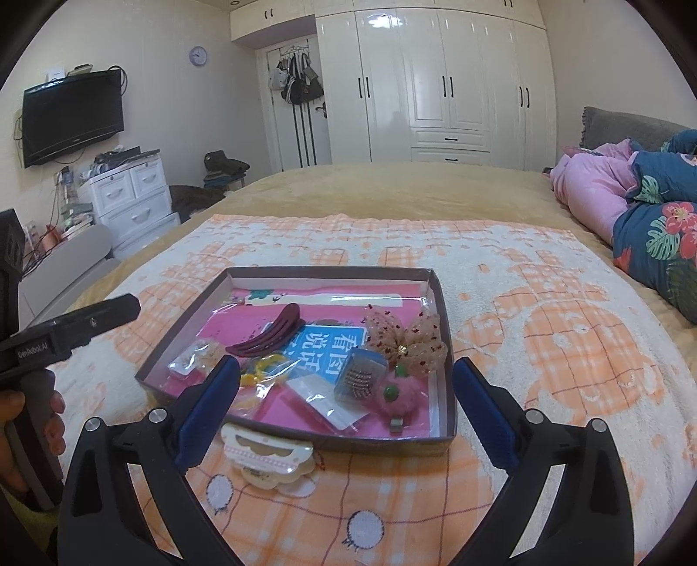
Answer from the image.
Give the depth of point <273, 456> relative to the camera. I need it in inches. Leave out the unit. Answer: 6.3
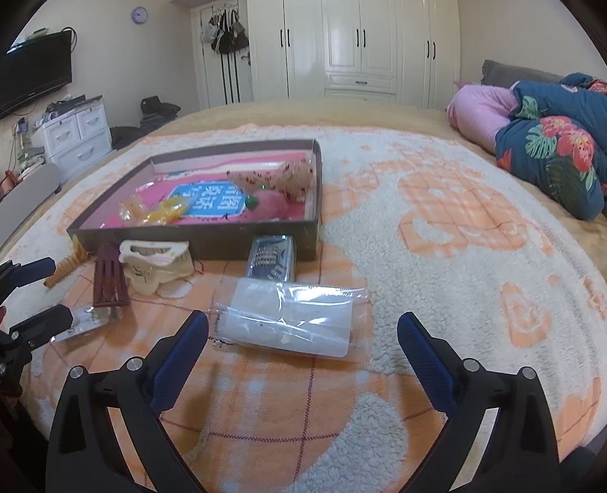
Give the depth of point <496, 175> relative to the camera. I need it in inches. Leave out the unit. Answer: 13.5
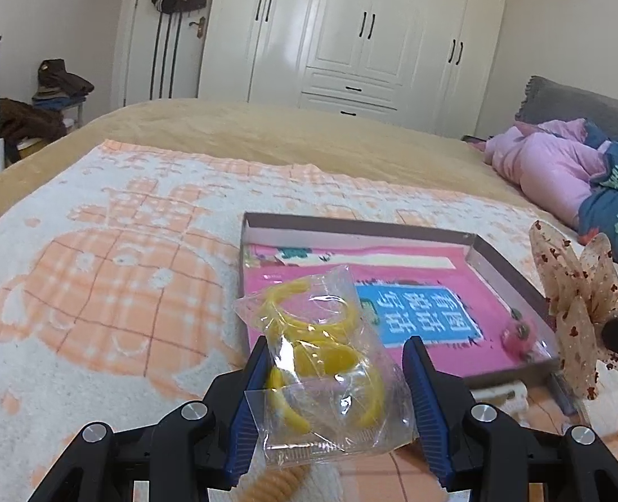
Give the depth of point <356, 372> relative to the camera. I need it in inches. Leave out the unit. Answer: 3.9
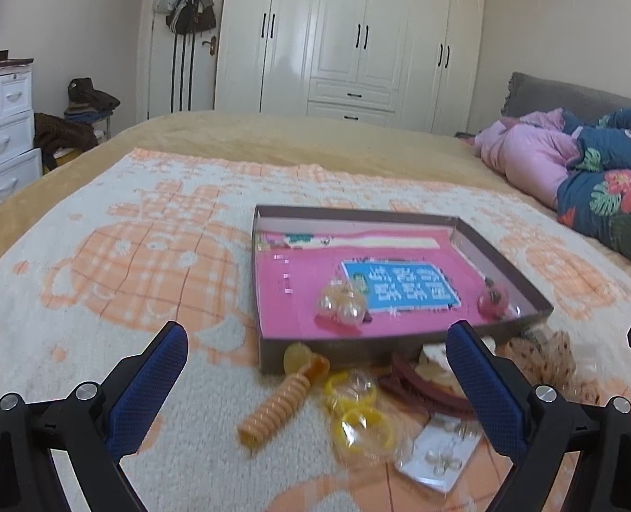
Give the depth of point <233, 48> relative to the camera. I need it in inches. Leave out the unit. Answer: 85.3
